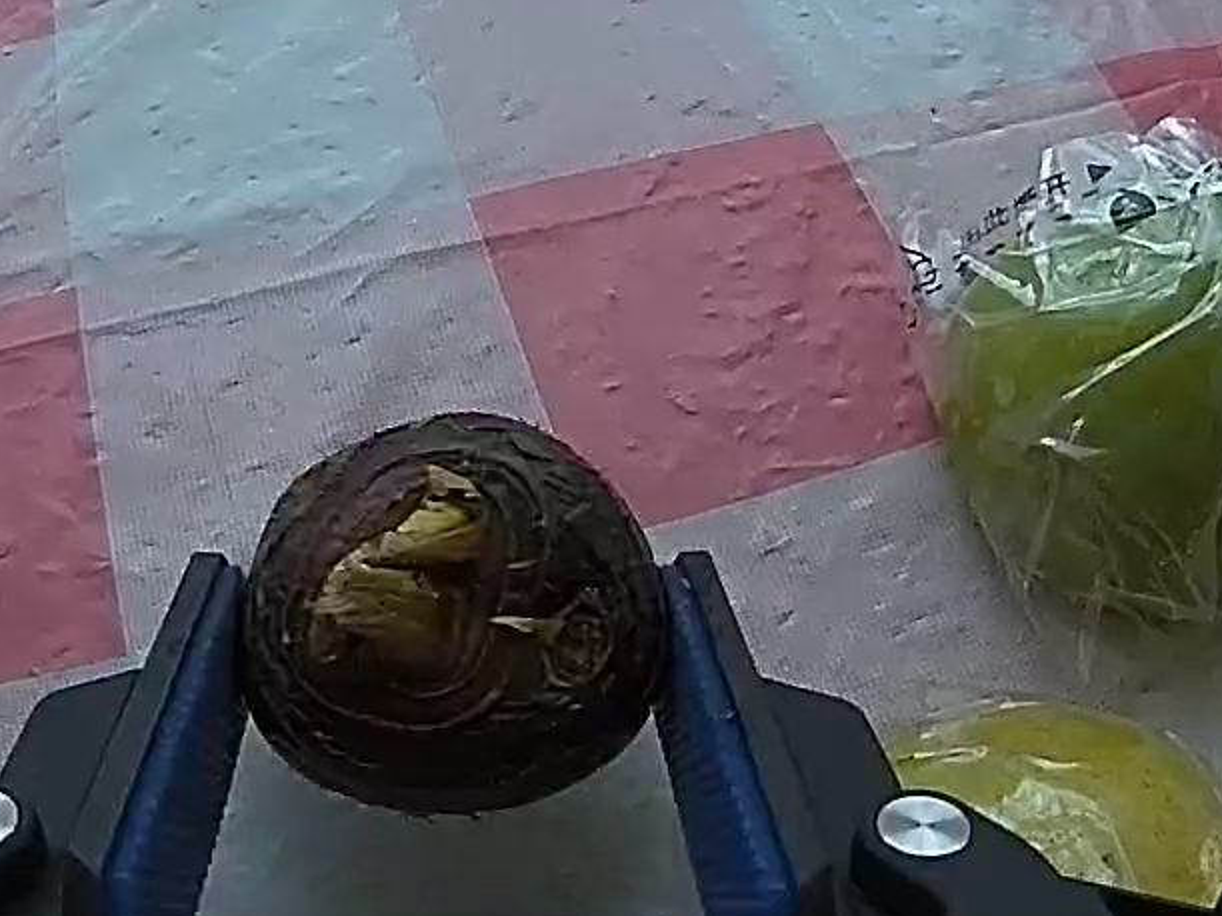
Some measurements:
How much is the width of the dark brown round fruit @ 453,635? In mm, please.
40

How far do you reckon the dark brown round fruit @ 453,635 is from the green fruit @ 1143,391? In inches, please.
3.2

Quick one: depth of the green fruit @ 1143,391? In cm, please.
12.2

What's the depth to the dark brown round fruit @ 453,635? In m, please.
0.105

